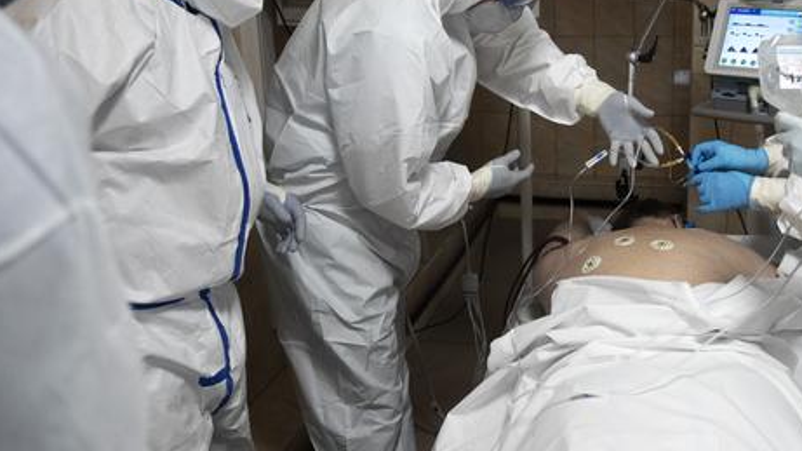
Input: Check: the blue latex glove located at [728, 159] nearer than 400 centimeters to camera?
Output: Yes.
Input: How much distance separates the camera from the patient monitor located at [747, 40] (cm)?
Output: The patient monitor located at [747, 40] sits about 346 centimeters away.
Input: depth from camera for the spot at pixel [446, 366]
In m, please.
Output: Approximately 3.88 meters.
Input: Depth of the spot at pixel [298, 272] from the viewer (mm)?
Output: I'd estimate 2832 millimeters.
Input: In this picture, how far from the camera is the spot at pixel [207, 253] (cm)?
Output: About 239 centimeters.
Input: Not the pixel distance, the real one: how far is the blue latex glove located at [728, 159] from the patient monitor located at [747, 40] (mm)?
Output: Roughly 874 millimeters.
